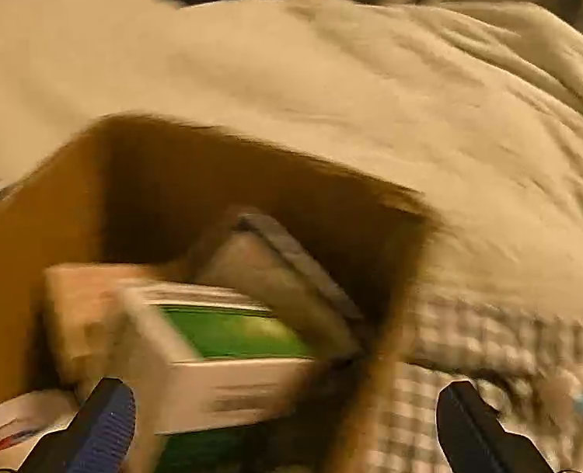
The point at (79, 203) is at a depth of 30.2 cm.
Relative to the camera, the point at (552, 182) sits at a depth of 45.5 cm.
Looking through the camera, the point at (399, 433) is about 30.8 cm away.
Along the camera's viewing axis, the point at (550, 177) is 45.9 cm out.
Looking through the camera, the point at (409, 29) is about 62.2 cm away.
Looking at the point at (229, 457) and the point at (24, 102), what sits nearer the lens is the point at (229, 457).
A string stretched from the point at (552, 182) to the point at (229, 457) would measure 42.3 cm.
